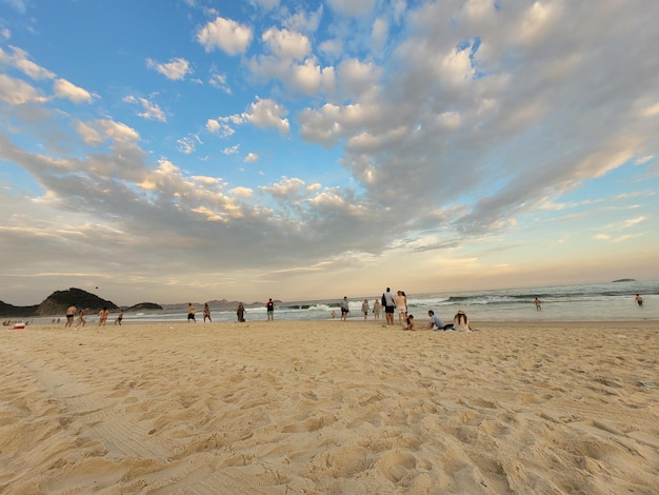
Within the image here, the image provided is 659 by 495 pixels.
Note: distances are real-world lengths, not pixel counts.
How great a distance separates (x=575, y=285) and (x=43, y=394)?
323 feet

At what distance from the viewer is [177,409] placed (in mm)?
3926

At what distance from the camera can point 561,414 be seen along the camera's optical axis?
3.44 meters

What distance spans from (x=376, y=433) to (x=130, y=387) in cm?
432

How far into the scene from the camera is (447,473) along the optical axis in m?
2.31

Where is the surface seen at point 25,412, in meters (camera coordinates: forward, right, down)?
(3.91, -3.91, 2.12)

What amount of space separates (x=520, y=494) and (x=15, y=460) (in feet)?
13.5

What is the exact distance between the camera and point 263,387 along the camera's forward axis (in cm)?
488

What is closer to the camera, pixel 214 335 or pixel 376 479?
pixel 376 479

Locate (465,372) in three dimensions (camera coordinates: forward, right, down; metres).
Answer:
(5.55, 2.49, 2.28)

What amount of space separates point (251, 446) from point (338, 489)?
3.56 feet

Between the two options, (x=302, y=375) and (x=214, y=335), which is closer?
(x=302, y=375)

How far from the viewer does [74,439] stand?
3.08 meters

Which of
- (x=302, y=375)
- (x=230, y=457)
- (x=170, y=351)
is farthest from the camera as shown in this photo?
(x=170, y=351)

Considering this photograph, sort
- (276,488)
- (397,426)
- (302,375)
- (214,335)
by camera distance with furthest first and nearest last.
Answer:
(214,335) → (302,375) → (397,426) → (276,488)

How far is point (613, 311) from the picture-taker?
21.0 m

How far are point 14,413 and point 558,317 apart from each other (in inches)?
948

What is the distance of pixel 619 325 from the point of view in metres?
13.7

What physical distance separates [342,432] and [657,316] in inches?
874

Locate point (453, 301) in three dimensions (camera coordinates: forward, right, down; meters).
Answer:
(47.94, 19.50, 8.55)

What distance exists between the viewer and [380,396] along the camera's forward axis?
418 centimetres

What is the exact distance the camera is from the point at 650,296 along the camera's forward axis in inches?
1164

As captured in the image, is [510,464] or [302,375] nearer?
[510,464]
